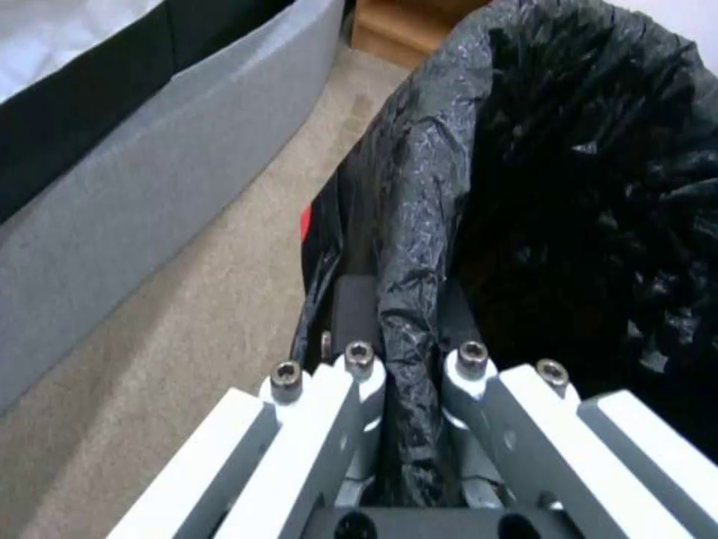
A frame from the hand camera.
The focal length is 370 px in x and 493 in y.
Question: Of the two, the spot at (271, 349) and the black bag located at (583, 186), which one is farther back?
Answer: the spot at (271, 349)

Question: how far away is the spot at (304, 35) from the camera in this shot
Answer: 27.0 inches

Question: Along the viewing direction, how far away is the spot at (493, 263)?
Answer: 8.9 inches

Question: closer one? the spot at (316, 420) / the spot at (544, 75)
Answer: the spot at (316, 420)

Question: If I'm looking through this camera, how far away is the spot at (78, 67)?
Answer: 13.0 inches

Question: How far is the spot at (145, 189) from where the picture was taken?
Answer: 17.8 inches

